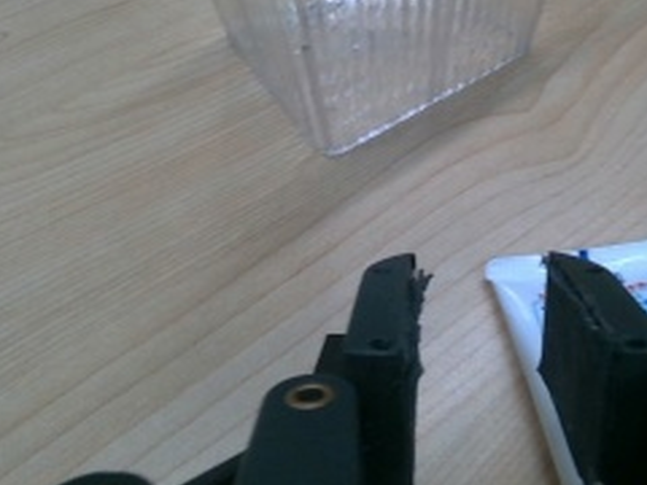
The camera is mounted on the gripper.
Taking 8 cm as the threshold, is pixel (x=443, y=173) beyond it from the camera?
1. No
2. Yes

2.

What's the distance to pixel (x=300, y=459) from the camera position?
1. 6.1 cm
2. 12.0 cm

1.

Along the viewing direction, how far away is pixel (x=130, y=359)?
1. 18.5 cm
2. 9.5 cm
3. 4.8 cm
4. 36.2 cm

1.

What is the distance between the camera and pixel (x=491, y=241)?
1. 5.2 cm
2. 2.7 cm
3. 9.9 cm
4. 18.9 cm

4.

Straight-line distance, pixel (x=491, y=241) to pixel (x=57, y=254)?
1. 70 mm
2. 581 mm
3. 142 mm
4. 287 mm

3.

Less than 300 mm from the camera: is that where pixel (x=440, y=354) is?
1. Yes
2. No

1.

